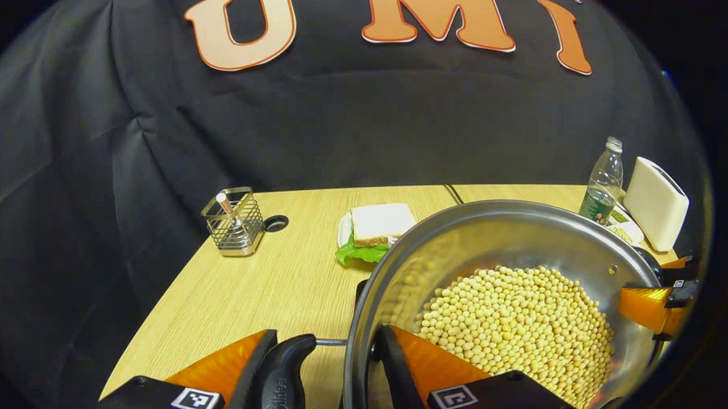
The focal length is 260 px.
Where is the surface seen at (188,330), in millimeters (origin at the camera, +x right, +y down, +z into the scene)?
(-244, 206, 260)

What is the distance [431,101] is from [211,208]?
52.4 centimetres

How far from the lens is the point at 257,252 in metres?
0.432

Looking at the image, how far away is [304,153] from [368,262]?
38.5cm

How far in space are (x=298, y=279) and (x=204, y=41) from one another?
667 mm

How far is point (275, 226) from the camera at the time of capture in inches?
20.06

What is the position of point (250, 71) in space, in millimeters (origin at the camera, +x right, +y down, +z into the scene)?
(-255, -372, 495)

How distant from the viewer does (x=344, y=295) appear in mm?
337

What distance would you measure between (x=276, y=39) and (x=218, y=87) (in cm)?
20.9

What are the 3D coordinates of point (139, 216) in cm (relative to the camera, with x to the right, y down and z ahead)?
(-60.0, 3.0, 49.4)

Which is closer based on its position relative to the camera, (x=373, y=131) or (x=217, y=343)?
(x=217, y=343)

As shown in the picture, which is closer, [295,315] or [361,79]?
[295,315]

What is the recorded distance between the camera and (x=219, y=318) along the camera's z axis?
0.953 ft

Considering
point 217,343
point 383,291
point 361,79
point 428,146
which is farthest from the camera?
point 428,146

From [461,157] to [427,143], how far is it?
98 millimetres

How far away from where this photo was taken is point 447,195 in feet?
1.928

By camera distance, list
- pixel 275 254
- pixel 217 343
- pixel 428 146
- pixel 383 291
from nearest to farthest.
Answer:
1. pixel 383 291
2. pixel 217 343
3. pixel 275 254
4. pixel 428 146

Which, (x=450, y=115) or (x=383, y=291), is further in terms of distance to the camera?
(x=450, y=115)

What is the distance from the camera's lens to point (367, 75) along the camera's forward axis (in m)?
0.506

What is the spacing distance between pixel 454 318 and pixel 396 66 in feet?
1.780

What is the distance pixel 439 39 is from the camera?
435 mm

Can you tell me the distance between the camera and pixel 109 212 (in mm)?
410

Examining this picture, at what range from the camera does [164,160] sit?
1.799ft
